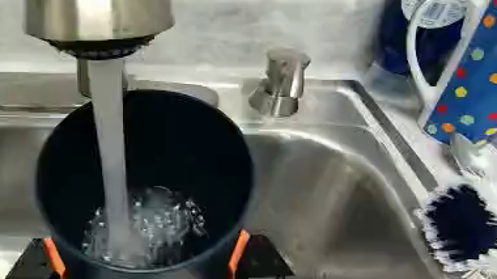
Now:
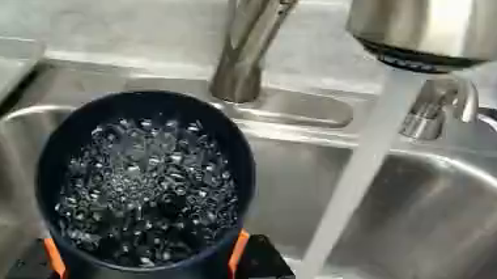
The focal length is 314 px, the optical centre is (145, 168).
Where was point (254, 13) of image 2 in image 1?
hidden
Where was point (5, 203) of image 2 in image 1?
out of view
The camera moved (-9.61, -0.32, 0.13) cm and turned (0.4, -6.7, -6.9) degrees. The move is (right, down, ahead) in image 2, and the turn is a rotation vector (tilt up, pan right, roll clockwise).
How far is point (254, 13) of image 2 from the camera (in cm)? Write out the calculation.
Match in image 1: hidden, so can't triangulate
Depth by eye ≈ 25.8 cm
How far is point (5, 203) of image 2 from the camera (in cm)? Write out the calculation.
Match in image 1: out of view, so can't triangulate
Depth by eye ≈ 39.3 cm
